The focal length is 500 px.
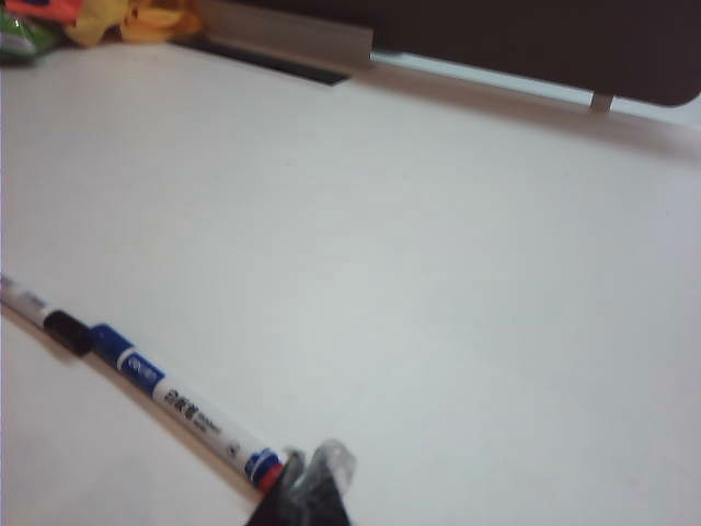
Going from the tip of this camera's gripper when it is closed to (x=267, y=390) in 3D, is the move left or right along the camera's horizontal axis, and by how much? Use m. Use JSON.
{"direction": "left", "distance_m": 0.040}

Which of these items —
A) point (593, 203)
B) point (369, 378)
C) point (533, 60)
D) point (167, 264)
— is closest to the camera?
point (369, 378)

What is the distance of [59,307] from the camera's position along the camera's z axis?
1.053 ft

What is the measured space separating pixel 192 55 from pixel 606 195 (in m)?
0.638

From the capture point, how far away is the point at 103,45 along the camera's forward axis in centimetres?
81.4

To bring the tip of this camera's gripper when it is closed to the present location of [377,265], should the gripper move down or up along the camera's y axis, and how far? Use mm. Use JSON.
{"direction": "up", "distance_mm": 34}

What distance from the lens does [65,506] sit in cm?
21.9

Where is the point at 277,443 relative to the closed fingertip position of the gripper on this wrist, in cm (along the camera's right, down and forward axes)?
(-3.0, 5.3, 15.2)

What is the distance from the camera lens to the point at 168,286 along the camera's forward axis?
0.341m

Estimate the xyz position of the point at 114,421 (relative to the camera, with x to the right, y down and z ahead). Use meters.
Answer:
(-0.123, 0.081, 0.255)

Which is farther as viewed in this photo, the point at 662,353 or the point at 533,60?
the point at 533,60

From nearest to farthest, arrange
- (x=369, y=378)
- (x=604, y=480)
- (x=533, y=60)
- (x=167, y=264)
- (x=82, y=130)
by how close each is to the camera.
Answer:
(x=604, y=480), (x=369, y=378), (x=167, y=264), (x=82, y=130), (x=533, y=60)

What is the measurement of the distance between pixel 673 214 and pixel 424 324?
27.1 cm

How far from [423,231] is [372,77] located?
0.395 meters

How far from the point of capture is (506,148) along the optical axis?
0.533 m

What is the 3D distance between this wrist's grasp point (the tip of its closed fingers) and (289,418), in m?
0.171

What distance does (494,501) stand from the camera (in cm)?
22.7

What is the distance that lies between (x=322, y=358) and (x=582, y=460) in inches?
5.68

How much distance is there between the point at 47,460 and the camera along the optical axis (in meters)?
0.237

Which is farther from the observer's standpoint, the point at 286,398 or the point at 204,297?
the point at 204,297

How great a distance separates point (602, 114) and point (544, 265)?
350 millimetres

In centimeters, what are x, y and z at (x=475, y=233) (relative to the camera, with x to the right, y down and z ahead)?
(9.6, -2.2, 40.2)

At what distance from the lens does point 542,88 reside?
2.213ft

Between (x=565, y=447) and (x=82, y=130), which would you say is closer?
(x=565, y=447)

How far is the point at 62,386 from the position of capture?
272 mm

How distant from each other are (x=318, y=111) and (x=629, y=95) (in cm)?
37.3

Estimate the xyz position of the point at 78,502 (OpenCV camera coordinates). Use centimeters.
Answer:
(-12.3, 10.7, 22.1)
